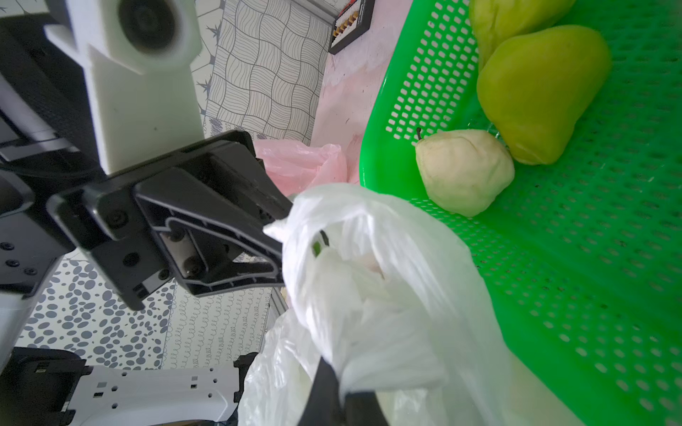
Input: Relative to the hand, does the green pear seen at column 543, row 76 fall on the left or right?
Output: right
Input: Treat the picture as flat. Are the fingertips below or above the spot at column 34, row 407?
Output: above
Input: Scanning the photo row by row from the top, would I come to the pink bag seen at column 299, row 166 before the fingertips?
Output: yes
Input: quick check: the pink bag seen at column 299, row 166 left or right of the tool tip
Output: left
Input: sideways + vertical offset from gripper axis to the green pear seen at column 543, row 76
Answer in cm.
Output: right by 13.2 cm, then up by 9.0 cm
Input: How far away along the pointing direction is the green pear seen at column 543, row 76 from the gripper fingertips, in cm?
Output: 11.3 cm
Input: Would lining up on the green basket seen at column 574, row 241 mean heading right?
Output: yes
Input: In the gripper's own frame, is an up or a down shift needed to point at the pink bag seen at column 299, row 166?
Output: down
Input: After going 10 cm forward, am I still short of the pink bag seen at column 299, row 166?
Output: yes
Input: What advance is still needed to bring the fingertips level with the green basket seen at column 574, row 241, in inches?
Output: 3.4 in
